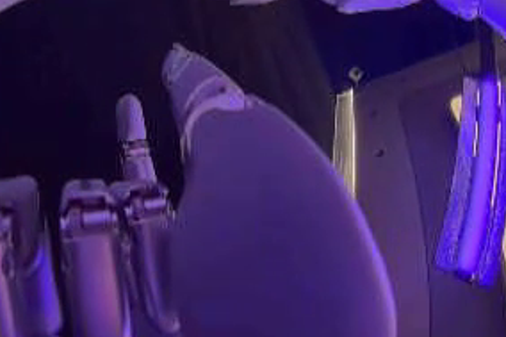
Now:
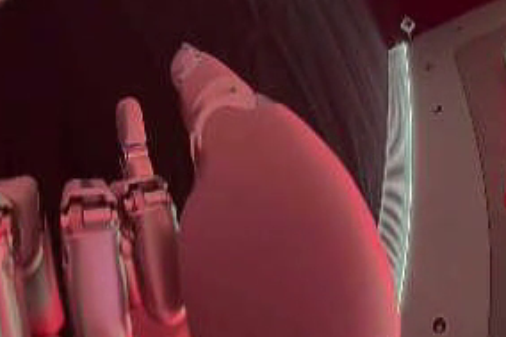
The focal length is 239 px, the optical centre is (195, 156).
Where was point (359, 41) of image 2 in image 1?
[306, 88]
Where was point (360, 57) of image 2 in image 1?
[307, 103]
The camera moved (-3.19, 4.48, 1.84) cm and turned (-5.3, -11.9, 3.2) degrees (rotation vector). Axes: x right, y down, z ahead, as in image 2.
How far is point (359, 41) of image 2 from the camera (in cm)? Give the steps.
Match in image 1: (306, 88)
Lens distortion: too large to triangulate
Estimated depth ≈ 147.4 cm
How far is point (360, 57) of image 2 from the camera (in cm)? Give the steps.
Match in image 1: (307, 103)
Lens distortion: too large to triangulate
Estimated depth ≈ 143.7 cm
